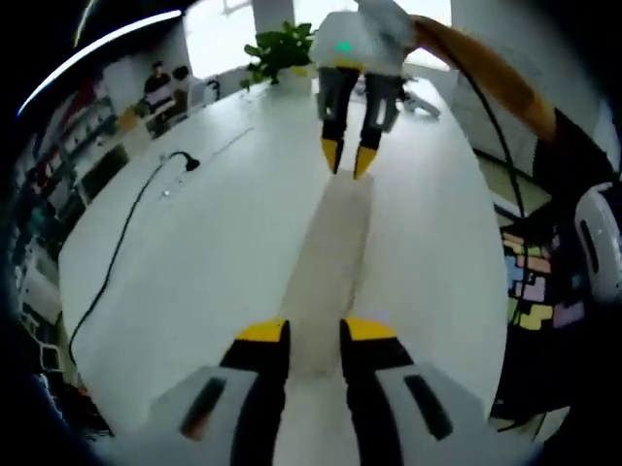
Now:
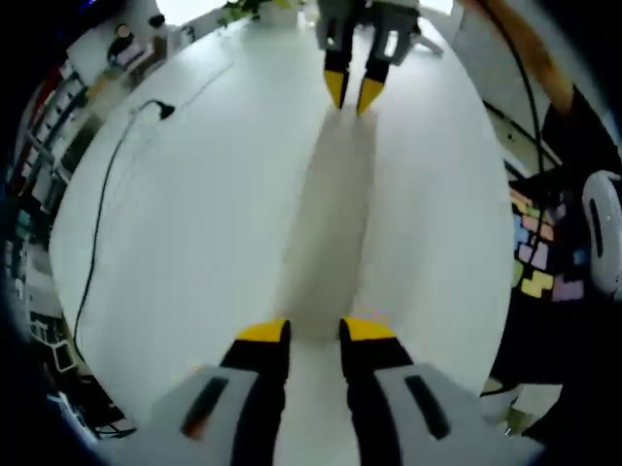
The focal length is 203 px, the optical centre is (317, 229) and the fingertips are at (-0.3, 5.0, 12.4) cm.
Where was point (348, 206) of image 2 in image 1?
[346, 257]
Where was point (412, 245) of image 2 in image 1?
[406, 288]
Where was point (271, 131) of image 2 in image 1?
[283, 191]
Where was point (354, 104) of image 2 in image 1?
[350, 170]
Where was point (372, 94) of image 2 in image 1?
[367, 161]
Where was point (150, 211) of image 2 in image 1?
[170, 248]
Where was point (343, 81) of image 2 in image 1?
[337, 149]
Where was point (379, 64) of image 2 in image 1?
[372, 132]
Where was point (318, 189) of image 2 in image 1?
[319, 242]
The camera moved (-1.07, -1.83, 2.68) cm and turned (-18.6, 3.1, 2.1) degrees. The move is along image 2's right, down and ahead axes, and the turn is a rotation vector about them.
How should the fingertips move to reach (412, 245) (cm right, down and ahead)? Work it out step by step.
Match in image 1: (406, 288)
Lens distortion: too large to triangulate
Depth by eye ~ 16.7 cm
Right of the camera ~ 8.5 cm
Down from the camera ~ 1.4 cm
From the fingertips = (right, down, depth) - fingertips = (8.5, 1.4, 16.7) - (-0.3, 5.0, 12.4) = (8.8, -3.6, 4.3) cm
Would the fingertips close on that exact spot? no
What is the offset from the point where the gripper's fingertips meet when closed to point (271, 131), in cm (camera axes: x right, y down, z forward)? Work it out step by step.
Match in image 1: (283, 191)
Lens distortion: too large to triangulate
Depth by eye ~ 22.2 cm
Right of the camera ~ -5.6 cm
Down from the camera ~ -11.8 cm
From the fingertips = (right, down, depth) - fingertips = (-5.6, -11.8, 22.2) - (-0.3, 5.0, 12.4) = (-5.3, -16.8, 9.8) cm
Would the fingertips close on that exact spot? no
